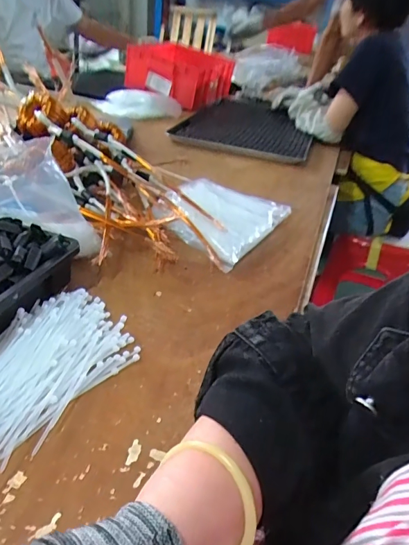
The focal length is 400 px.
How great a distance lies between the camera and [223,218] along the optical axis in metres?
0.682

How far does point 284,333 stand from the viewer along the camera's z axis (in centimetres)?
31.6

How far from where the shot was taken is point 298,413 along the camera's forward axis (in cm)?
26.9

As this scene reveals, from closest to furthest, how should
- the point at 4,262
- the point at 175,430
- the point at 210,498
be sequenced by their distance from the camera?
the point at 210,498, the point at 175,430, the point at 4,262

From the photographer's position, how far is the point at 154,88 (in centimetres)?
137.1

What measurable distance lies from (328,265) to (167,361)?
1215mm

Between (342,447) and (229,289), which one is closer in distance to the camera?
(342,447)

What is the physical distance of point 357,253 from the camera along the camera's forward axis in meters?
1.494

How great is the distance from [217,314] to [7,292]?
0.256 m

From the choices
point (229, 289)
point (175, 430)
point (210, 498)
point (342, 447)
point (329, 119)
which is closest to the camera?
point (210, 498)

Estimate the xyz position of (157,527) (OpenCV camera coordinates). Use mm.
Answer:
(-22, 122, 193)

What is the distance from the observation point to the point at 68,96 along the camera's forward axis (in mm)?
760

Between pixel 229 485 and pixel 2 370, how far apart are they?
28.1 centimetres

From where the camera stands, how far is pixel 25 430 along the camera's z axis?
0.371 metres

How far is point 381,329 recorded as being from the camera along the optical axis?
264 millimetres

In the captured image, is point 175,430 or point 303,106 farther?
point 303,106

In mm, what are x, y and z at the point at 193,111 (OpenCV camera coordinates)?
(-39, -551, 1385)

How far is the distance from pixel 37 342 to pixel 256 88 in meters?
1.665

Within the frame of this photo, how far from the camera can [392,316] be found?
10.66 inches

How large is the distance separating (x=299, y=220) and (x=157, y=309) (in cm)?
40.1

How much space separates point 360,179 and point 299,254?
2.569ft

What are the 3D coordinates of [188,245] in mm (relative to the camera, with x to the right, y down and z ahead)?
(-26, -46, 672)

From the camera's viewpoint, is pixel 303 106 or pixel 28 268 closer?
pixel 28 268
